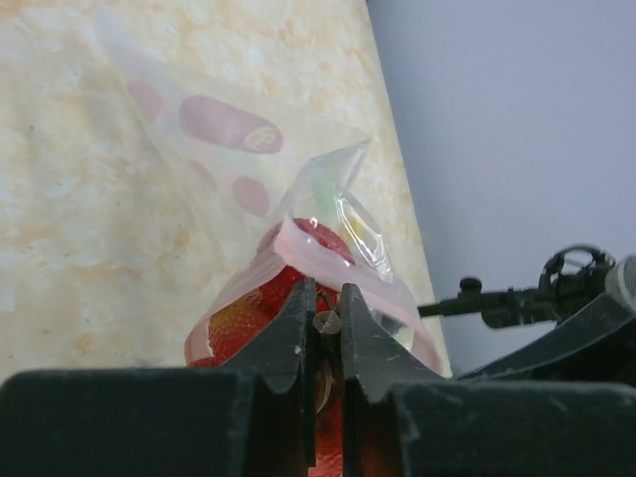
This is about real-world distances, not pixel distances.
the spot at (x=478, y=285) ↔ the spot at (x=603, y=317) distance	22.8 centimetres
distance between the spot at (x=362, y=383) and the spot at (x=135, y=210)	31.8 centimetres
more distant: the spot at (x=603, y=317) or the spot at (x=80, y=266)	the spot at (x=80, y=266)
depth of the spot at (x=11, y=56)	29.9 centimetres
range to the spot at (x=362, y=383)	6.8 centimetres
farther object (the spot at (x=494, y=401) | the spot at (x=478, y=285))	the spot at (x=478, y=285)
